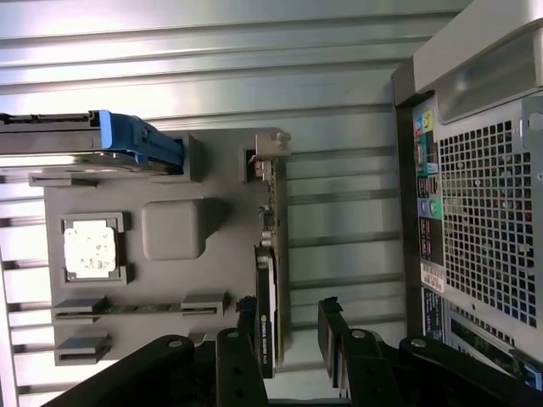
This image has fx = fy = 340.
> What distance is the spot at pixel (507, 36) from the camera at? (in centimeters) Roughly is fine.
16
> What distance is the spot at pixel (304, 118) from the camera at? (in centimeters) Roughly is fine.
31
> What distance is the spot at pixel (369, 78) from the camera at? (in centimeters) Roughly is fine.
30
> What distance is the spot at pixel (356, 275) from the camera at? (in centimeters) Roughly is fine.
31
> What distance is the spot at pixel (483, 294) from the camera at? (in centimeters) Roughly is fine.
21
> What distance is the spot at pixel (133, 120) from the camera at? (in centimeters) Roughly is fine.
15
